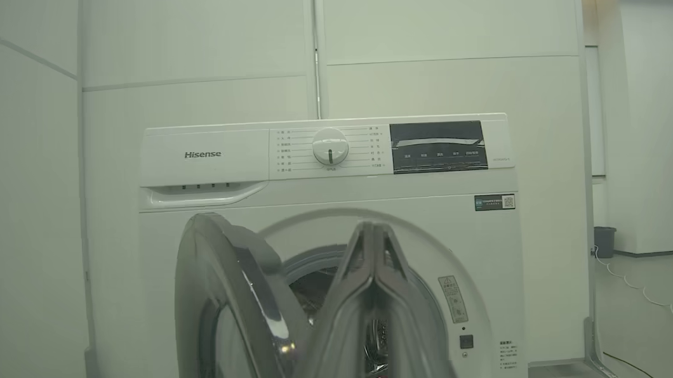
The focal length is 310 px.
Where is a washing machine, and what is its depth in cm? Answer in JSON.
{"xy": [261, 191], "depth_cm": 42.1}
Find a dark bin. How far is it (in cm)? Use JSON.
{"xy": [603, 232], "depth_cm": 248.7}
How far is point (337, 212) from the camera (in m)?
0.43
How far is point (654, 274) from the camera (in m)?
1.97
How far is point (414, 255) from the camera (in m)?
0.44
